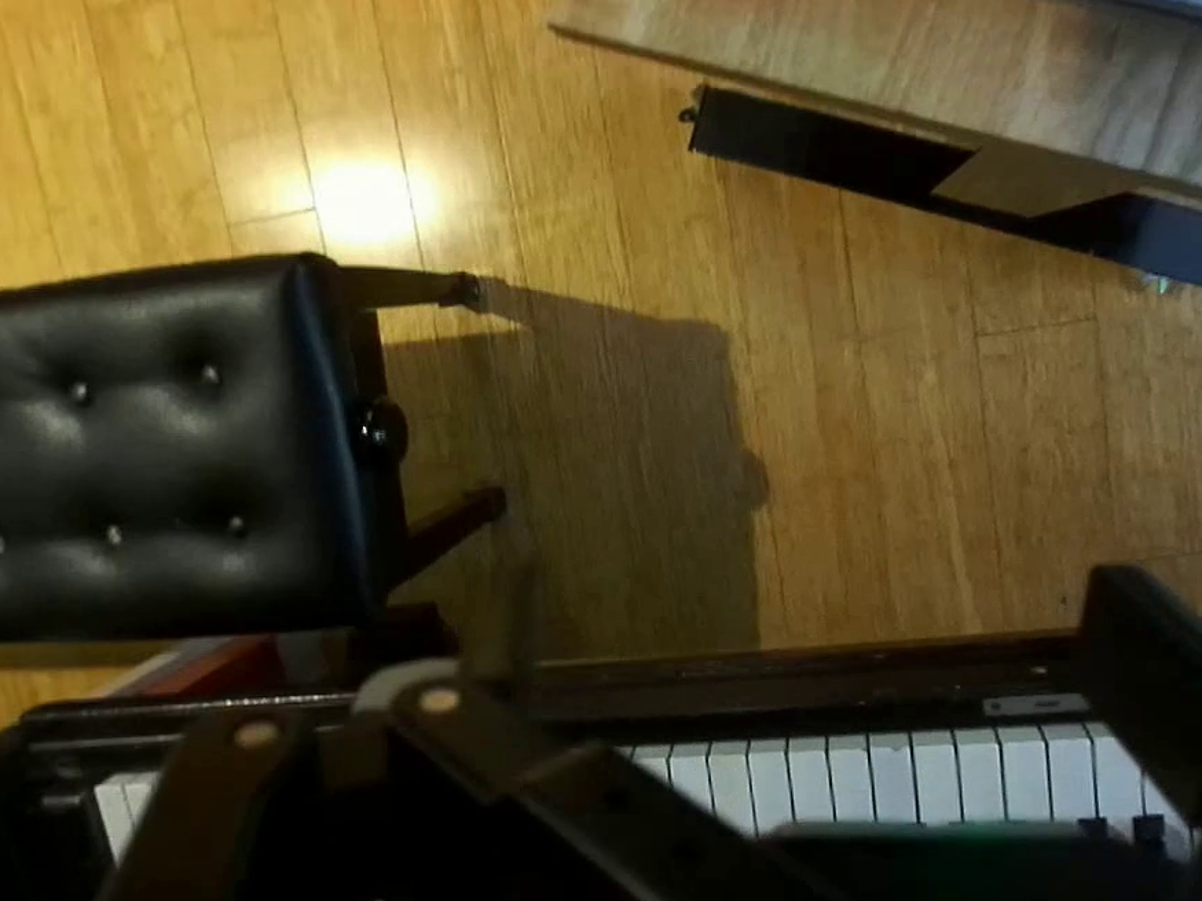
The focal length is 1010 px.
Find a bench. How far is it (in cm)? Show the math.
Pixel: (114, 454)
Edge pixels: (91, 278), (104, 639)
Apparent span = sqrt((104 - 91)^2 + (639 - 278)^2) = 361 px
Real span: about 36.3 cm
Distance from the camera = focal length * real span / apparent span = 1010 * 36.3 / 361 = 101.6 cm
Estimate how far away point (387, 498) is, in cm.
99.4
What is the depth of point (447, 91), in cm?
132.9
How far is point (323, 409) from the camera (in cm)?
92.9
